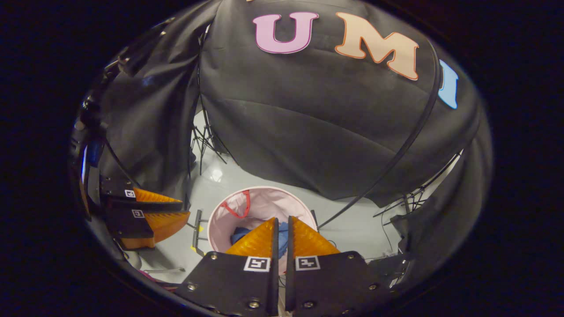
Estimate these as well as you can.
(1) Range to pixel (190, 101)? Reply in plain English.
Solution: Its depth is about 59.2 centimeters.
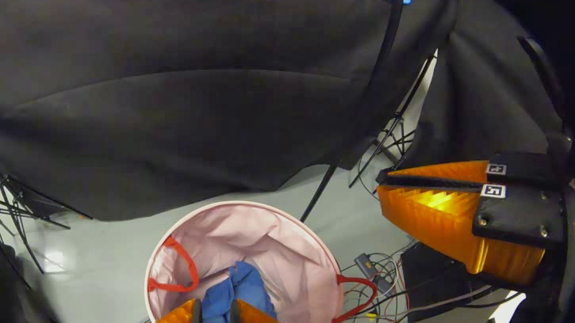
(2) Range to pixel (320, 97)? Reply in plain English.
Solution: Its depth is about 68.7 centimeters.
